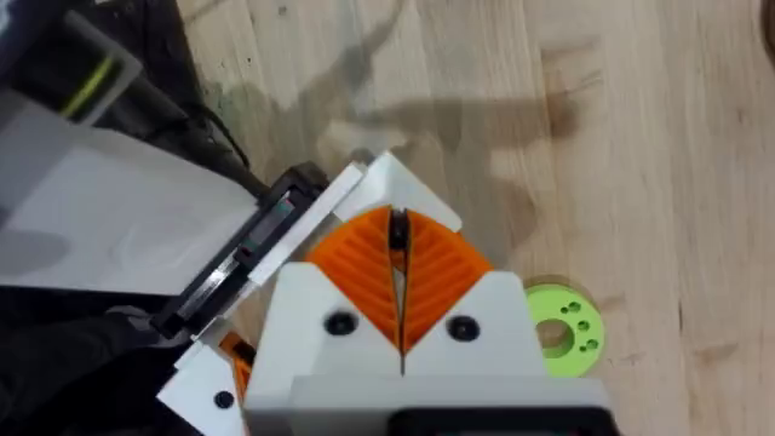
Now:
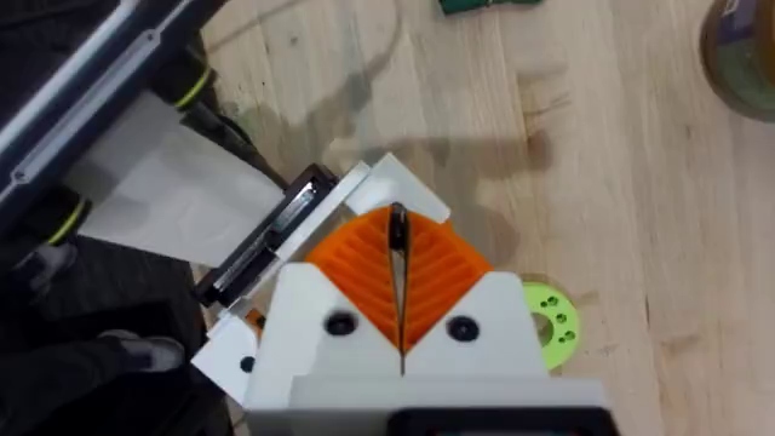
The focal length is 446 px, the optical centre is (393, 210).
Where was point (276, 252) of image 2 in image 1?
[250, 275]
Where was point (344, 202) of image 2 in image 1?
[333, 212]
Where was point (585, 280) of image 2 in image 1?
[611, 283]
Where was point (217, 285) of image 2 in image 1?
[180, 313]
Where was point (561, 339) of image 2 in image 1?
[582, 348]
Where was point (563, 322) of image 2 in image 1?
[585, 330]
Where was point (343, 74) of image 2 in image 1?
[339, 48]
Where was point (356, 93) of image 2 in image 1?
[354, 70]
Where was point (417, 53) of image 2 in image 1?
[424, 23]
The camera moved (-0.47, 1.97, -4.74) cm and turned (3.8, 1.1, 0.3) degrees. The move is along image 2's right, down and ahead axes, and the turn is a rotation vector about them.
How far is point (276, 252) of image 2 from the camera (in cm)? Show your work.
In image 1: (250, 275)
Lens distortion: small
With the camera's turn undone = (250, 275) rotated by (-3.8, -1.1, -0.3) degrees = (239, 307)
Parallax in y = 307 − 252 = 55 px
Pixels from centre = 307 − 210 = 97 px
Depth = (focal length × move down − pixels from centre × move ahead) ÷ parallax = (446 × 1.97 − 97 × (-4.74)) ÷ 55 = (878.62 − (-459.78)) ÷ 55 = 1338.4 ÷ 55 = 24.3 cm
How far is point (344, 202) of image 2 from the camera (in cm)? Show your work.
In image 1: (333, 212)
Lens distortion: small
With the camera's turn undone = (333, 212) rotated by (-3.8, -1.1, -0.3) degrees = (324, 242)
Parallax in y = 242 − 202 = 40 px
Pixels from centre = 242 − 210 = 32 px
Depth = (focal length × move down − pixels from centre × move ahead) ÷ parallax = (446 × 1.97 − 32 × (-4.74)) ÷ 40 = (878.62 − (-151.68)) ÷ 40 = 1030.3 ÷ 40 = 25.8 cm
